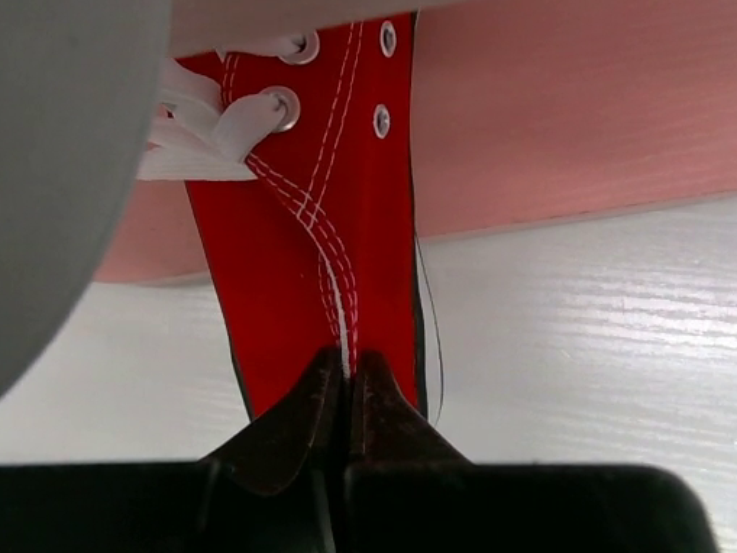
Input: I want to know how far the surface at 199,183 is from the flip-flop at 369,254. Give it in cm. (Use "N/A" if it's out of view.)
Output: N/A
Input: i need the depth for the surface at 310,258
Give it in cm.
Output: Approx. 15.3 cm.
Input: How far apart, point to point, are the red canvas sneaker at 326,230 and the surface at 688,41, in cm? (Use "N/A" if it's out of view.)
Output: Approx. 14.5 cm.
